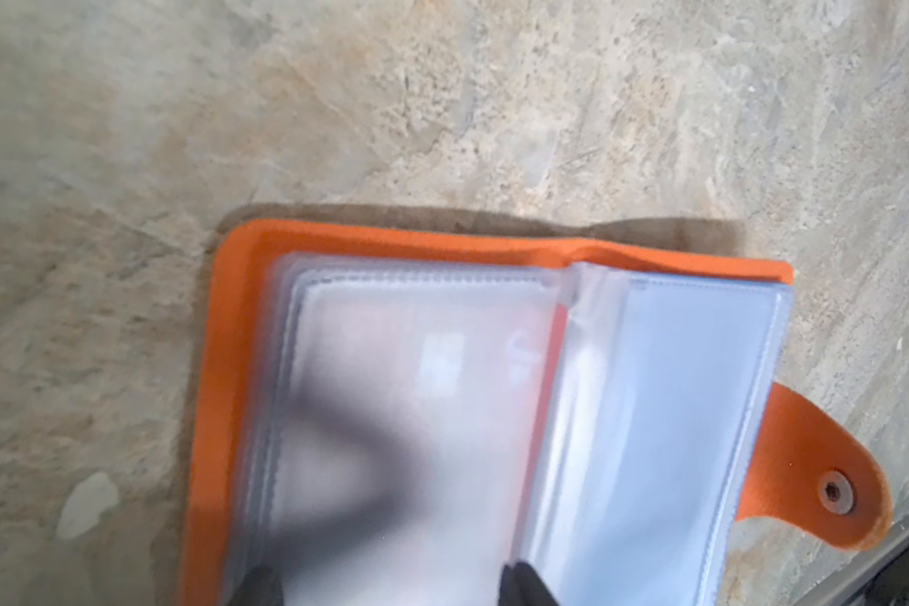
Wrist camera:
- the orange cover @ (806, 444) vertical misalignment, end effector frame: down 29mm
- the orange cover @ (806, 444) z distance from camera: 162mm
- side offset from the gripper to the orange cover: right 112mm
